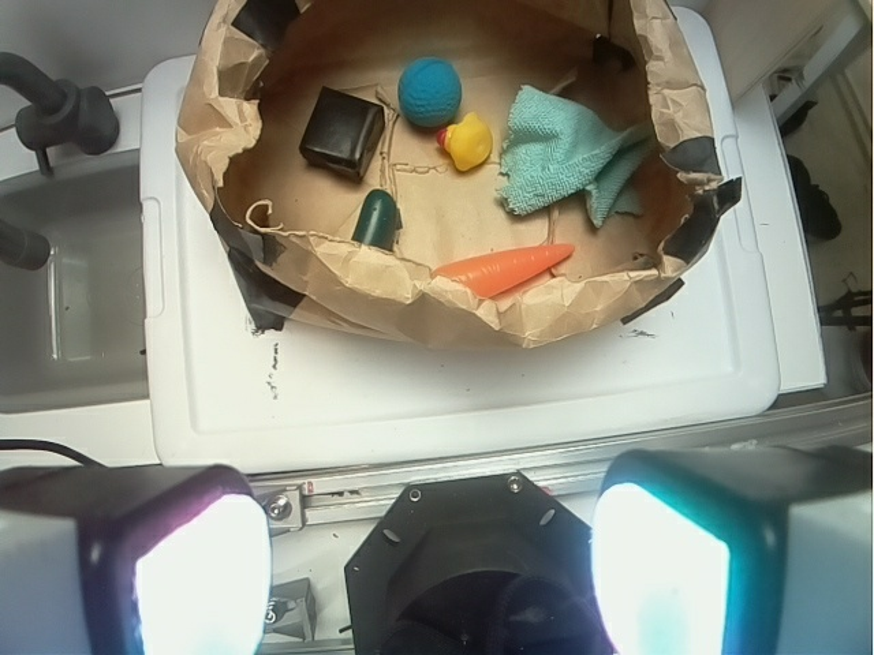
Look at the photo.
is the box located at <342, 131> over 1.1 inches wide yes
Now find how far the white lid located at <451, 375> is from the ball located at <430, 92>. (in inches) 7.0 inches
